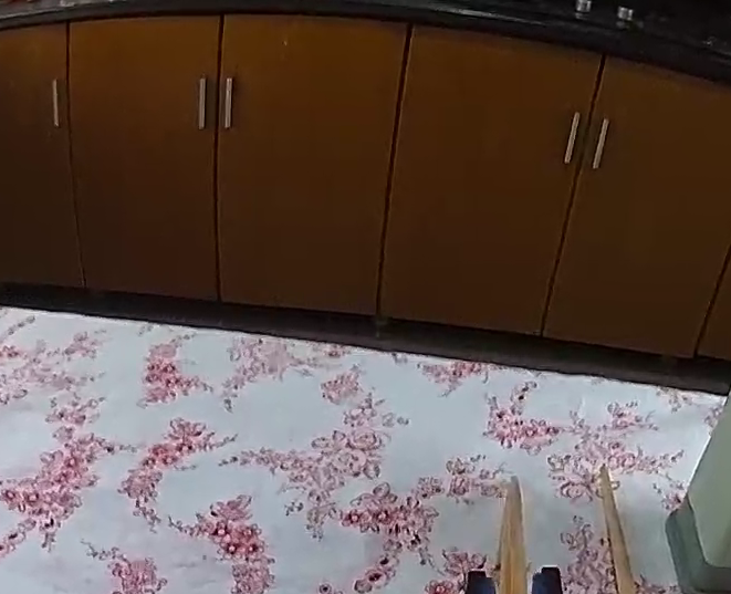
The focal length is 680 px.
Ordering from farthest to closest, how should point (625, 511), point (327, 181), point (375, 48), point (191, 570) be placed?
point (327, 181) > point (375, 48) > point (625, 511) > point (191, 570)

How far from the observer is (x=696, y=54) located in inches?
46.18

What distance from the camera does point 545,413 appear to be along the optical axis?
35.1cm

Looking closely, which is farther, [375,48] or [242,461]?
[375,48]

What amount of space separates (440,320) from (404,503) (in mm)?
1243

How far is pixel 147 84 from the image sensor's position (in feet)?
4.42

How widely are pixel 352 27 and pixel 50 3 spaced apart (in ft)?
2.54

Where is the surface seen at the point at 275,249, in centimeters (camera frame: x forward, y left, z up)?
(149.7, 19.8, 10.7)

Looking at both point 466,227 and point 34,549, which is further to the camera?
point 466,227

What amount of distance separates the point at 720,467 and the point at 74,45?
1476 mm

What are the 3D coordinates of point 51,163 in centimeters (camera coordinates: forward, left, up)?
(145.8, 73.9, 33.2)

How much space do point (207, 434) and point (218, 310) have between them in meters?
1.33

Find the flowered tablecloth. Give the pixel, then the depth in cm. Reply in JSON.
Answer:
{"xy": [75, 532], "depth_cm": 26.8}

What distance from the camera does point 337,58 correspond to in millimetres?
1278

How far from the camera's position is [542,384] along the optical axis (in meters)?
0.37

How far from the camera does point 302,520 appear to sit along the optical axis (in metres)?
0.28

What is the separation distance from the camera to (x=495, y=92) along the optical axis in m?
1.27

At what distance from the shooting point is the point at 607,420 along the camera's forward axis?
0.35 meters
